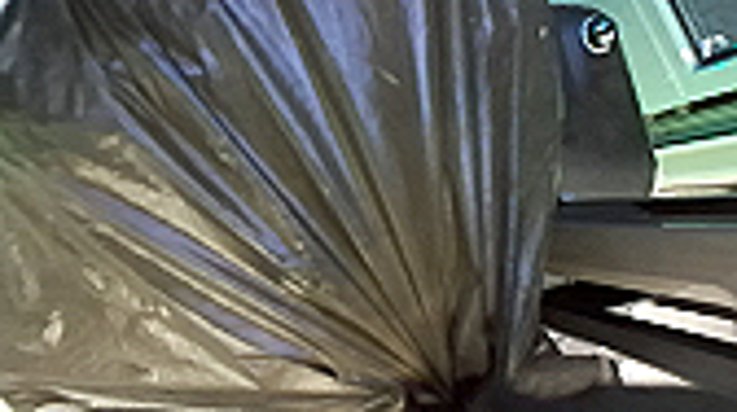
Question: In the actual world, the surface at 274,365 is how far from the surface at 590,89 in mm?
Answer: I get 567 millimeters.

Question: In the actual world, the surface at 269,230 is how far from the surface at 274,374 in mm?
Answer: I get 54 millimeters.

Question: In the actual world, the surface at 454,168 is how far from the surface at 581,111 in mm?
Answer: I get 492 millimeters.

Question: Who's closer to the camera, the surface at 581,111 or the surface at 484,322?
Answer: The surface at 484,322 sits closer.

